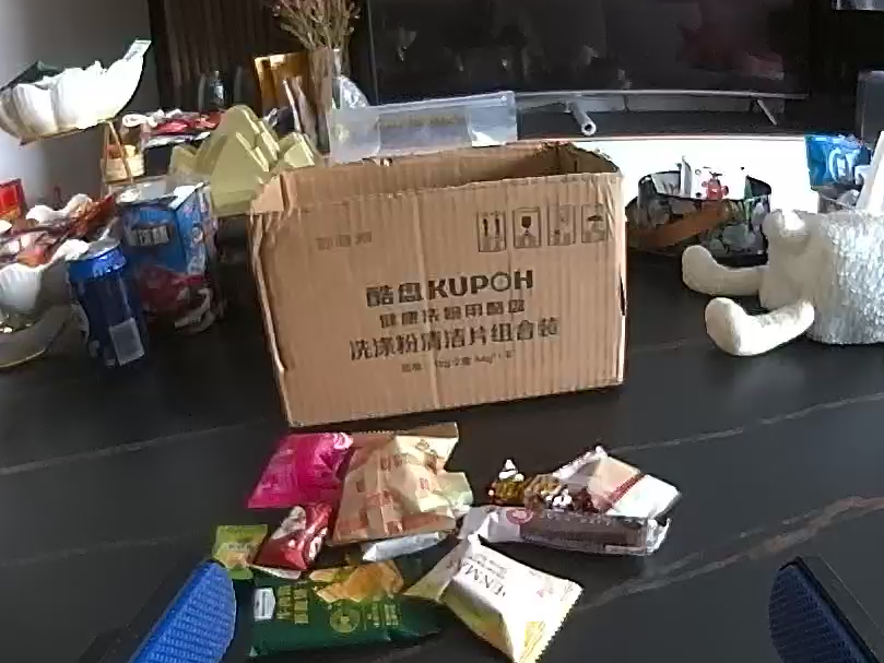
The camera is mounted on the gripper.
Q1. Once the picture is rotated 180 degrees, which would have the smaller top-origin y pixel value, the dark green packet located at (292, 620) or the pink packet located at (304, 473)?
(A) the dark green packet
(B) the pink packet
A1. A

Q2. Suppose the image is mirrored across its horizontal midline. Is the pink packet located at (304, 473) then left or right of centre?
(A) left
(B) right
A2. A

